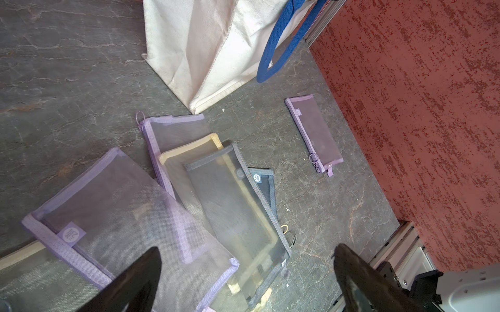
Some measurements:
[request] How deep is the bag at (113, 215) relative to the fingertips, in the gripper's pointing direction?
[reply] The bag at (113, 215): 10.8 cm.
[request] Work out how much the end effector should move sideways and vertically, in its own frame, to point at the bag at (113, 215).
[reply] To line the gripper up with the bag at (113, 215) in its own frame, it should move 17.5 cm to the left and 8.1 cm down.
